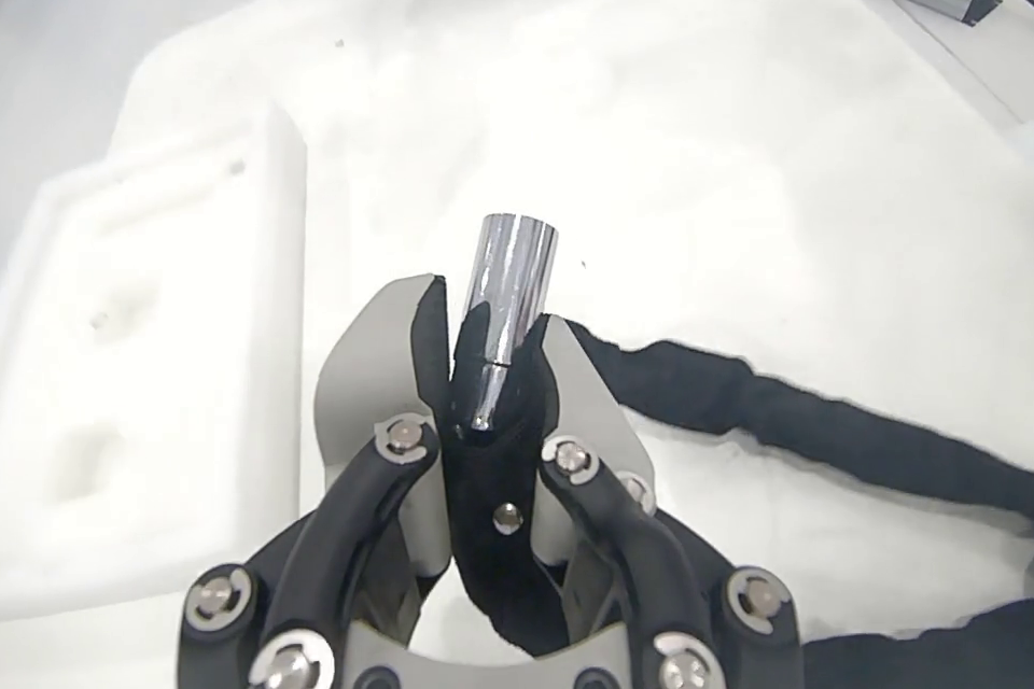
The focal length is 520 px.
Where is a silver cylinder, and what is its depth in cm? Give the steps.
Pixel: (512, 267)
Endpoints: (464, 316), (529, 330)
Apparent span = √((529 − 464)² + (330 − 316)²) = 66 px
Actual span ≈ 1.5 cm
Depth = focal length × actual span ÷ apparent span = 520 × 1.5 ÷ 66 = 11.8 cm
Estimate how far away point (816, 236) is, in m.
0.252
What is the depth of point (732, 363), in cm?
22.4
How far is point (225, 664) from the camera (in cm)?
6.4
